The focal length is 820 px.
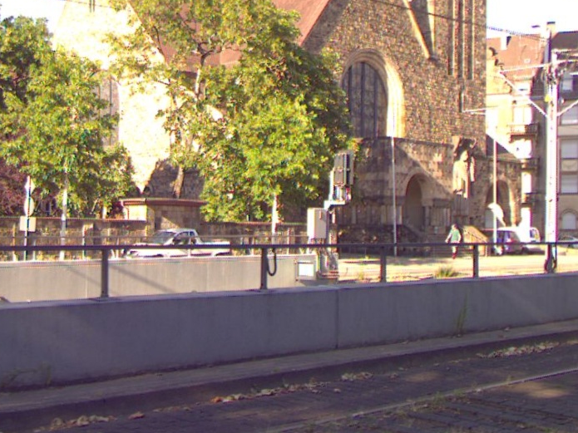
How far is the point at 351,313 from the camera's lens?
9365mm

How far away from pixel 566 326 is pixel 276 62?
3149 cm

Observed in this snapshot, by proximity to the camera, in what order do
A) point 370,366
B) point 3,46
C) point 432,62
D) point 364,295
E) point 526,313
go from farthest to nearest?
point 432,62 > point 3,46 > point 526,313 > point 364,295 > point 370,366

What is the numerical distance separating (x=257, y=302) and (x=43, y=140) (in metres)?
19.8

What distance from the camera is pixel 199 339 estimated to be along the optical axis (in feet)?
25.2

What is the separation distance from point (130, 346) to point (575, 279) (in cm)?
846

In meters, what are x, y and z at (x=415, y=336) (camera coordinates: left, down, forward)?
(-1.33, 1.26, 9.39)

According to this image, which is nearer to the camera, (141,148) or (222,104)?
(222,104)

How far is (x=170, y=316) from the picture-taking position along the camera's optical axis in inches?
290

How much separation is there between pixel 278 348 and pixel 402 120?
51731 mm

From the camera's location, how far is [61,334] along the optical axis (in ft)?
21.2

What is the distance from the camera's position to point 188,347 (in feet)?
24.8

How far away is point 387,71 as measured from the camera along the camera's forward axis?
57930 millimetres

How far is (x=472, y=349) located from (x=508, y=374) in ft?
4.42

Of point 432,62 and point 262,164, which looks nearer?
point 262,164

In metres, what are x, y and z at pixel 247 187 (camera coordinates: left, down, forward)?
(2.03, -1.35, 39.76)

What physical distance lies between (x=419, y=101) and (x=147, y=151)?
2021cm

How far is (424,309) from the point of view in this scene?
10389 mm

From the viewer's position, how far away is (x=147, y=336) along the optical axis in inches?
285

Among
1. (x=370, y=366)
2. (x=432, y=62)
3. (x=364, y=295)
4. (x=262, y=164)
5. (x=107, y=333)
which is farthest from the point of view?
(x=432, y=62)

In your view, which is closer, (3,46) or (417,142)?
(3,46)

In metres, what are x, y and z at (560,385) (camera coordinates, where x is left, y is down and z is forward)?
(-2.29, 1.41, 7.69)

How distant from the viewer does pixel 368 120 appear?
187 ft
